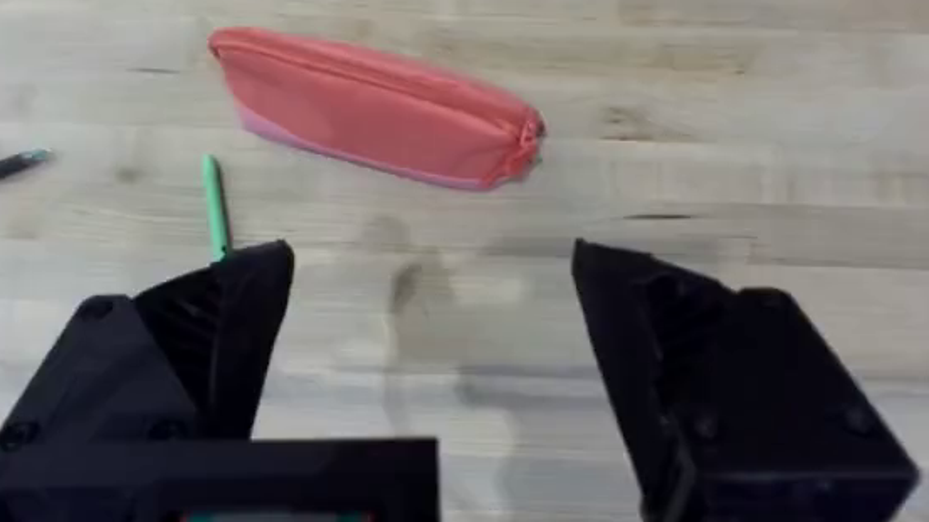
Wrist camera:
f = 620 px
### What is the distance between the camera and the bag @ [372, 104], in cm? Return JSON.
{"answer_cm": 39.1}

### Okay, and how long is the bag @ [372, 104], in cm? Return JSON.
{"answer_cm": 21.6}

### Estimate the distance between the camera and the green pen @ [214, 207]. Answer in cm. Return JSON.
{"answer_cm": 46.2}

